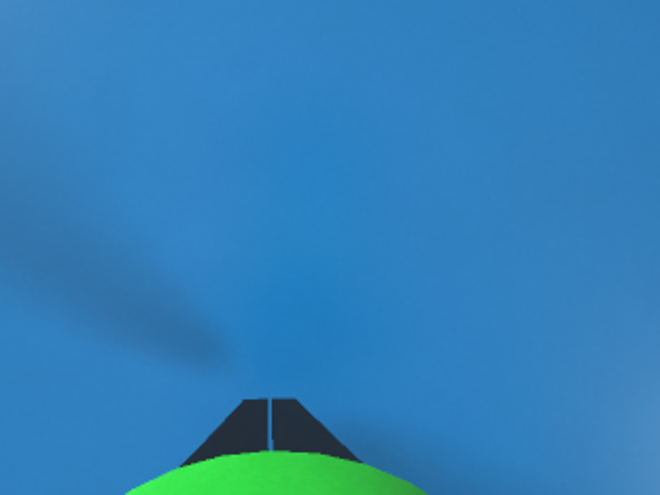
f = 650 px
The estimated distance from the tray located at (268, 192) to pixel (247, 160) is 0.9 cm.
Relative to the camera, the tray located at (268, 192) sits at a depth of 15.4 cm.
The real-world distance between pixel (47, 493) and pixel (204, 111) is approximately 10.6 cm.
